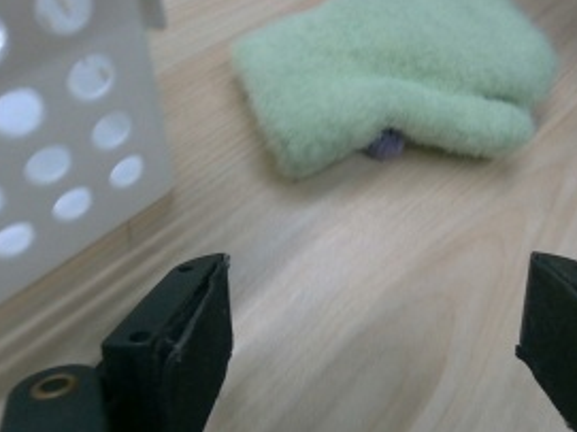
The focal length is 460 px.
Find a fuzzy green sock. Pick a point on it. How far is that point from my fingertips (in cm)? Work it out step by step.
Where the fingertips would meet: at (382, 279), depth ≈ 11.4 cm
Fuzzy green sock: at (426, 64), depth ≈ 15.6 cm
Ahead = object depth − fingertip depth = 15.6 − 11.4 = 4.2 cm
Right of the fingertips ≈ 1.9 cm
Down from the fingertips ≈ -7.0 cm
Total distance = √(ahead² + right² + down²) = √(4.2² + 1.9² + (-7.0)²) = 8.4 cm
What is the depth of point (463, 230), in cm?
15.0
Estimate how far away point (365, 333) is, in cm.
12.9
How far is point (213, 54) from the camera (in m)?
0.174
